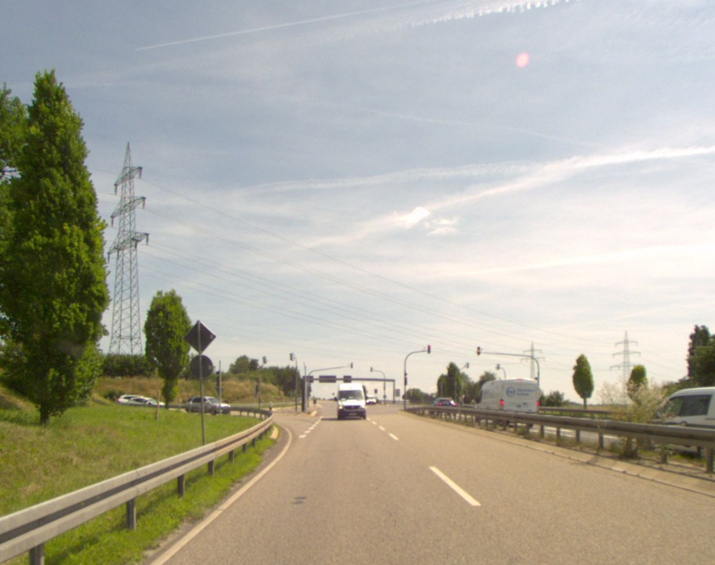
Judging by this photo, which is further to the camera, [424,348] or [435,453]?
[424,348]

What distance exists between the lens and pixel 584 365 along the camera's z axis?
52.8 meters

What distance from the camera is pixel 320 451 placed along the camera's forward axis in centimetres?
1602

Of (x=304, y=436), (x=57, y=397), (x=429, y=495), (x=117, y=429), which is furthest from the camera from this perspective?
(x=304, y=436)

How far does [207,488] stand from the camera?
8.73m

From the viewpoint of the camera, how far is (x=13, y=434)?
487 inches

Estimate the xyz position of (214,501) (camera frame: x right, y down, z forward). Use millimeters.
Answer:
(-2235, 3376, 7967)

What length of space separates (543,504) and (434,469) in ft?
13.3

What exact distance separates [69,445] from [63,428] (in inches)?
65.0

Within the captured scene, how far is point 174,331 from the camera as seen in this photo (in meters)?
34.5

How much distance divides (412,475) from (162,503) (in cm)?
499

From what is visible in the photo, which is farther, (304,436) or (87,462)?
(304,436)

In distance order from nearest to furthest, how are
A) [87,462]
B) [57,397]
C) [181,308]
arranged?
[87,462]
[57,397]
[181,308]

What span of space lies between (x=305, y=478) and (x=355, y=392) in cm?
2940

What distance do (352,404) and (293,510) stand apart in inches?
1138

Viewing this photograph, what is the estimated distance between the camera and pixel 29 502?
8.63 meters

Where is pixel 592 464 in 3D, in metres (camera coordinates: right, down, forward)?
(5.04, 3.87, 11.22)

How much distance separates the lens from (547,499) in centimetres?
789

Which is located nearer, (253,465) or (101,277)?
(253,465)

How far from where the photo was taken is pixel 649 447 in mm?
11094

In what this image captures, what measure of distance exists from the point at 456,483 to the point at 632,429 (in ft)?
13.1

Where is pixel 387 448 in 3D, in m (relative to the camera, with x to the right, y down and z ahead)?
(0.93, 5.08, 16.12)

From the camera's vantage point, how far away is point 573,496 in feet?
26.9
